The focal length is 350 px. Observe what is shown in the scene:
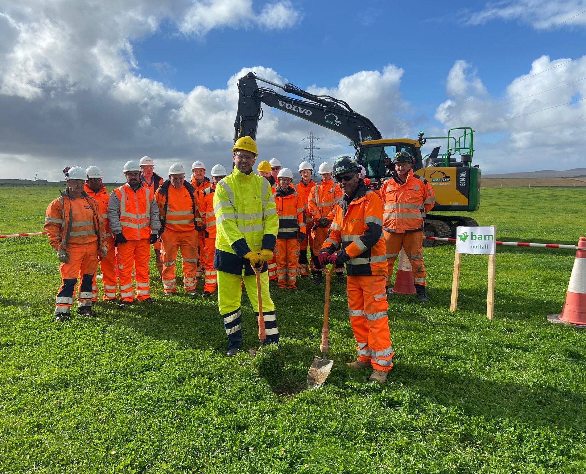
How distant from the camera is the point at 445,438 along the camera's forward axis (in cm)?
275

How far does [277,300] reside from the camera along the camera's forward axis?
629 cm

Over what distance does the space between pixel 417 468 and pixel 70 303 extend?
5.22 meters

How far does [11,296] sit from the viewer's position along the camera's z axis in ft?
21.5

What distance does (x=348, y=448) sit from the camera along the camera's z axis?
8.79ft

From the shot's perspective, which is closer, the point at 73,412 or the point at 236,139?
the point at 73,412

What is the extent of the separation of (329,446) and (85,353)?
3202 millimetres

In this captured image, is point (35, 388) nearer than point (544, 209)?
Yes

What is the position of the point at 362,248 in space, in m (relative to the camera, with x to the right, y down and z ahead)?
(0.70, 0.12, 3.51)

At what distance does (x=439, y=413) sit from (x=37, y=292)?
725 centimetres

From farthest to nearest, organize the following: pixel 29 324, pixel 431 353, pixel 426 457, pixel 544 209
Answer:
1. pixel 544 209
2. pixel 29 324
3. pixel 431 353
4. pixel 426 457

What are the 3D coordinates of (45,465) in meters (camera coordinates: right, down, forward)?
(-1.83, 1.69, 2.59)

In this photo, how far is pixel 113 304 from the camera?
617 centimetres

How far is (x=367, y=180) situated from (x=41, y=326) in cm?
544

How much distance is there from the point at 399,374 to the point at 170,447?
2316 mm

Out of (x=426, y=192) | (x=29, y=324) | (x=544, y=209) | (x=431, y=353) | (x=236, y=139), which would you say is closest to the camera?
(x=431, y=353)

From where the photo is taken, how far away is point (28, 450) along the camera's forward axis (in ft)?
8.88

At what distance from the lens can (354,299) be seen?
3.84m

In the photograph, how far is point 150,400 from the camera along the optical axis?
10.9 feet

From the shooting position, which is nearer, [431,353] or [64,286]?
[431,353]

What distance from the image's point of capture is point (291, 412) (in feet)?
10.2

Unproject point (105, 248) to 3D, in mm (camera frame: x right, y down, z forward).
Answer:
(-3145, 188, 5863)

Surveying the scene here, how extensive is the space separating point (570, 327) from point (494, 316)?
3.02 ft
